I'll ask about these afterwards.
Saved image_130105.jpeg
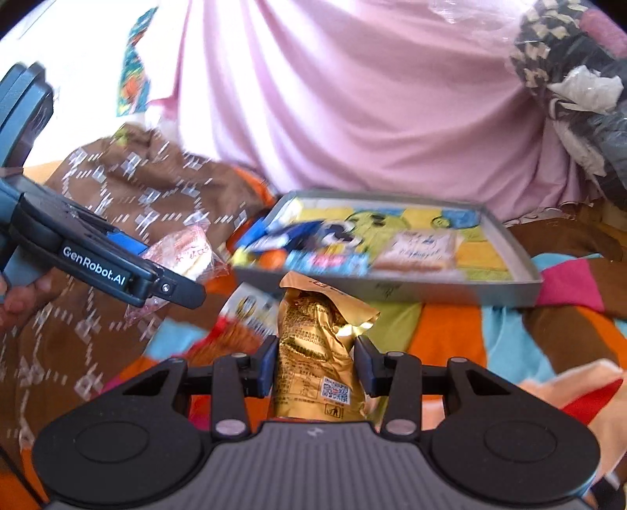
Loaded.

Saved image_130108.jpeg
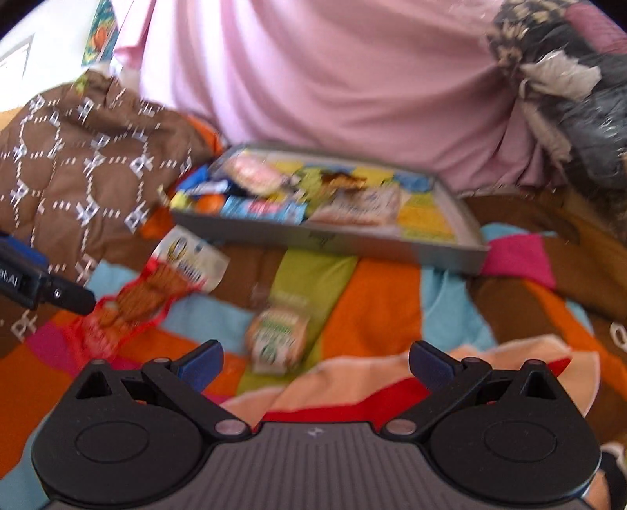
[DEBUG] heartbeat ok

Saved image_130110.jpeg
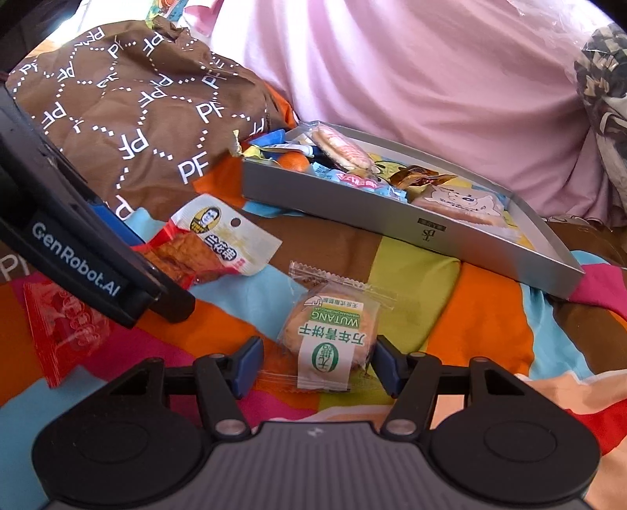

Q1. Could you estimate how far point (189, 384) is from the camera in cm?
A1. 8.3

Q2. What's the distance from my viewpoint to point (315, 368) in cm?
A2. 12.0

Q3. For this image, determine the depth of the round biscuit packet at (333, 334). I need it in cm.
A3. 12.4

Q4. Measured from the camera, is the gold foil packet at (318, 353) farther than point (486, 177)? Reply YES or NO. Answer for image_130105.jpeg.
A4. NO

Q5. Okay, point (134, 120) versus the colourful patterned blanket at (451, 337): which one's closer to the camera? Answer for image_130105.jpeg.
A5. colourful patterned blanket at (451, 337)

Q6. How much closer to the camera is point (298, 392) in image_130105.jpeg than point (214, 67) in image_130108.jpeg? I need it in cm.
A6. 31.0

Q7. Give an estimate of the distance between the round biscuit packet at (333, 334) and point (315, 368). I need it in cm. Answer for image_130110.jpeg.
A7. 1.7

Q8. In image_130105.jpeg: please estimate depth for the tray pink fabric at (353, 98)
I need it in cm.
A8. 47.0

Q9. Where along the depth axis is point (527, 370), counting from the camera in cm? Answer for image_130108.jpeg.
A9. 7.1

